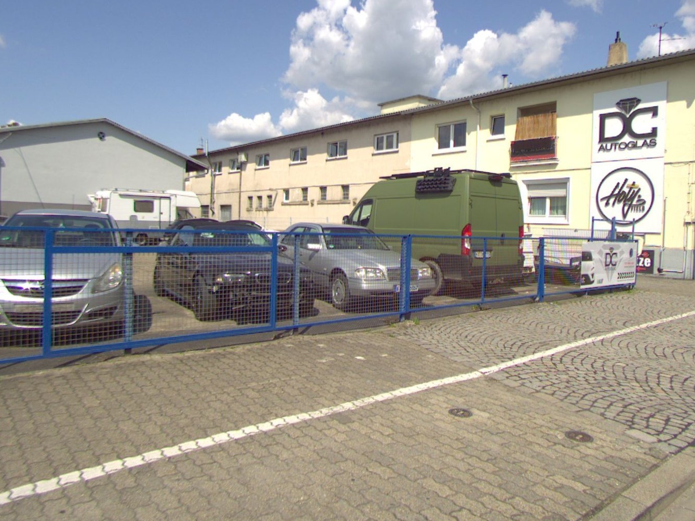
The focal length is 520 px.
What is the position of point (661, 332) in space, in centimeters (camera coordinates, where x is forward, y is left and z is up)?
(753, -457, -101)

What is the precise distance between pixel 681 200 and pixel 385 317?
46.9ft

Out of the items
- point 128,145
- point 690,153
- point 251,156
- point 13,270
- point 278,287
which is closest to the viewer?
point 13,270

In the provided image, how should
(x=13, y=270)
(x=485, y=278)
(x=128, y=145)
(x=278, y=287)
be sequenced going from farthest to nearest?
(x=128, y=145) → (x=485, y=278) → (x=278, y=287) → (x=13, y=270)

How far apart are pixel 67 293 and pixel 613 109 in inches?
757

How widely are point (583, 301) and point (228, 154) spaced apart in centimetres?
3576

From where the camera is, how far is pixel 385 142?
28086 millimetres

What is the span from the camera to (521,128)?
2128 centimetres

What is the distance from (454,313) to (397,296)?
152 cm

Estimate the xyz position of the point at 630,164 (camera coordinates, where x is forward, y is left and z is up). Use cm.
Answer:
(1821, -1012, 330)

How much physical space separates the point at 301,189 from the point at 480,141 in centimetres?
1423

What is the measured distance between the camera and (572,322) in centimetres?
798

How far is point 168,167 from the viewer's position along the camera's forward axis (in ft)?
112

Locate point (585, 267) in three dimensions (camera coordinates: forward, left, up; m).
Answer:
(11.33, -5.25, -0.14)

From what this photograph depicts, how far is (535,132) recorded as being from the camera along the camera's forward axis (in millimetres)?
20833

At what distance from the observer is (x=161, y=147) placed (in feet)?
110

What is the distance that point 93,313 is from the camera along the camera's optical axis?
5.64 metres

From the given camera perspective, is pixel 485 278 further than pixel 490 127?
No

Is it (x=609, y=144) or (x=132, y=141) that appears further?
(x=132, y=141)

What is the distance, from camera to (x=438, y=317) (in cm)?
816

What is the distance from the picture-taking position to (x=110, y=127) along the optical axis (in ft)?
104

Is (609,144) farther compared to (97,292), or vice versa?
(609,144)

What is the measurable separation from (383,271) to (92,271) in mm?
4285
